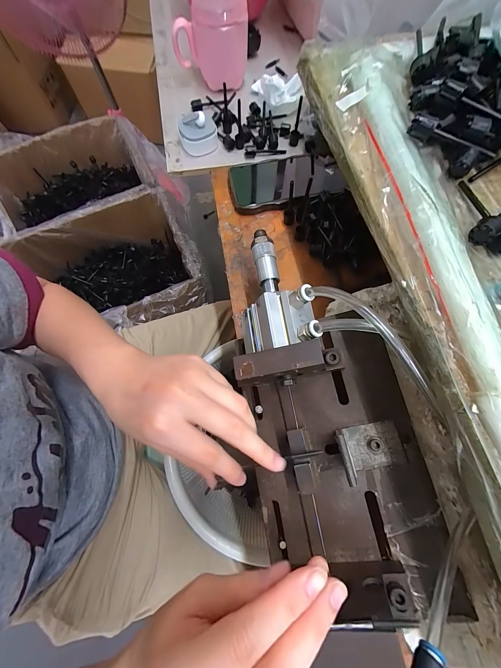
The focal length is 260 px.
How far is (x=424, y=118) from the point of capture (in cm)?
18.7

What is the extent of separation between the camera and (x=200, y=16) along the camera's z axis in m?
0.35

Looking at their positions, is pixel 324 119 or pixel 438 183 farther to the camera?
pixel 324 119

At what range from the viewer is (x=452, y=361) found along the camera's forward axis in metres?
0.16

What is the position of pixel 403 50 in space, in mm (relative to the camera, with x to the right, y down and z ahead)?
(135, -249, 230)

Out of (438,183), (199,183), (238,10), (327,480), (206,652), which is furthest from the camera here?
(199,183)

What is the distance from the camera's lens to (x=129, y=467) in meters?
0.39

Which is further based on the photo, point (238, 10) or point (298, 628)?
point (238, 10)

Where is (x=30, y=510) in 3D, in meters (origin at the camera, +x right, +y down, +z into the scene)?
(-0.176, 0.141, 0.210)

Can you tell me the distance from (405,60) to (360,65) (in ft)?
0.14

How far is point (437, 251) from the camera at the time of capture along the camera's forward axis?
0.553 ft

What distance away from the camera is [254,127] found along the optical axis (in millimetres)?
409

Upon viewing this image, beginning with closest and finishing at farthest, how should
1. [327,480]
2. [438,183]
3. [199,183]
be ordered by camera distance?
[438,183] → [327,480] → [199,183]

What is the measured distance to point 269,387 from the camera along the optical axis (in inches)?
10.71

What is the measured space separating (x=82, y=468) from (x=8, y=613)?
0.13 m

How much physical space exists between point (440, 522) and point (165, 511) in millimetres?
373

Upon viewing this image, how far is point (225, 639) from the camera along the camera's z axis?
12.0cm

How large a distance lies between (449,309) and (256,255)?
17.2 centimetres

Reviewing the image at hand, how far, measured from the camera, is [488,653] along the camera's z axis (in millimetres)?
193

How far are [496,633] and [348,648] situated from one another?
0.14 metres

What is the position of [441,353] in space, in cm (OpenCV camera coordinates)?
(11.7, 1.2, 16.0)

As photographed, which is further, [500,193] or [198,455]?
[500,193]

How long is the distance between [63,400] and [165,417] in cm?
24.4
